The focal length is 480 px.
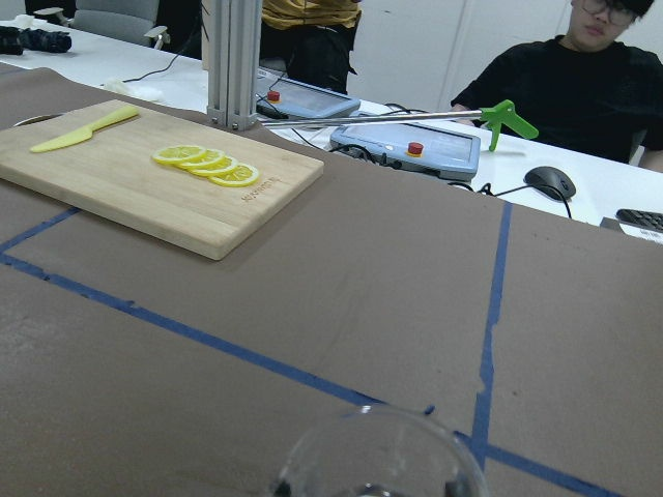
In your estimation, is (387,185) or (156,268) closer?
(156,268)

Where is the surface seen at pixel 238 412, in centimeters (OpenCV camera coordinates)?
(-5.8, 10.2, 29.6)

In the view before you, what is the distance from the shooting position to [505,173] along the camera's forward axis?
1.005m

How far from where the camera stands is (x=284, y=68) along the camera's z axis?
5.403 ft

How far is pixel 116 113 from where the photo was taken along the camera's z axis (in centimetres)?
61.8

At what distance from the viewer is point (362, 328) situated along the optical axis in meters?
0.378

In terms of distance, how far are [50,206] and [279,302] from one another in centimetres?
25.0

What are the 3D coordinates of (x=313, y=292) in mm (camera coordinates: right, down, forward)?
(-16, 39, 407)

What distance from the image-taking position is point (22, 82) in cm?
74.3

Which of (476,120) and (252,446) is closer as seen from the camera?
(252,446)

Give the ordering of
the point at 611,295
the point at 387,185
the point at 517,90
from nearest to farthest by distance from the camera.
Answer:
1. the point at 611,295
2. the point at 387,185
3. the point at 517,90

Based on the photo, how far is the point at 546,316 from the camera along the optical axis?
0.428 meters

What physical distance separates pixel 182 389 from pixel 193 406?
15 mm

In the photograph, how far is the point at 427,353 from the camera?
365 millimetres

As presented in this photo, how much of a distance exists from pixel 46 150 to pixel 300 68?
3.729 feet

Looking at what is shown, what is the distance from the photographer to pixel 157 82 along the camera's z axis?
3.902ft

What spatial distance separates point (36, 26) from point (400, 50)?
1587mm

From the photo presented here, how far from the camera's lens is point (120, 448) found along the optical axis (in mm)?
264

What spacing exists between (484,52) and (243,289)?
2.248 metres

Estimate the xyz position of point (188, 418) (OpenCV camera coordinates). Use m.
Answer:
(-0.087, 0.103, 0.287)

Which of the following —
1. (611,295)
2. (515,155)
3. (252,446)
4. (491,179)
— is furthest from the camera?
(515,155)

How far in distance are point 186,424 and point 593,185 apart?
100.4 centimetres

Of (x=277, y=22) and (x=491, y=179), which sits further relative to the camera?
(x=277, y=22)
